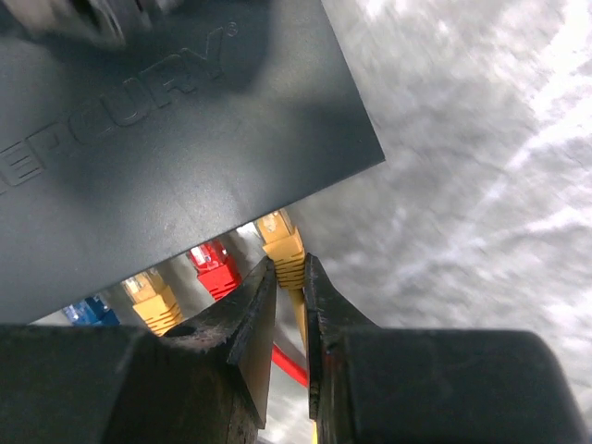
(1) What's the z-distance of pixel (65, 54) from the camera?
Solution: 11.3 cm.
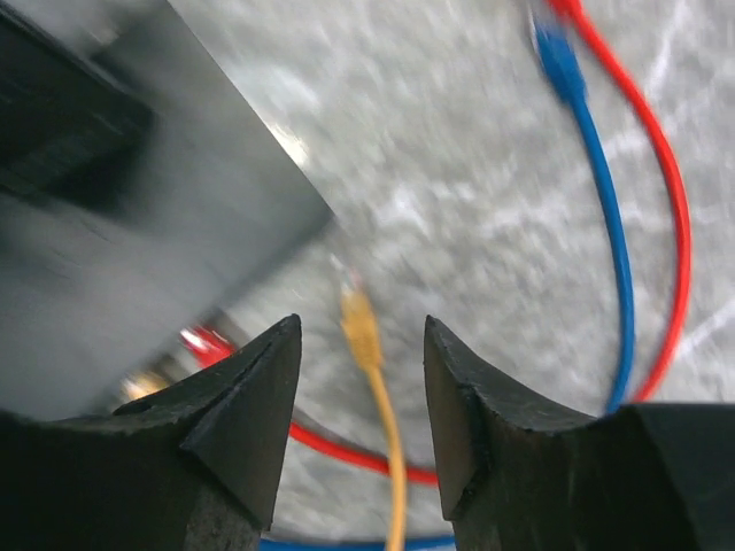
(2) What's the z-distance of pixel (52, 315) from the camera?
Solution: 16.8 cm.
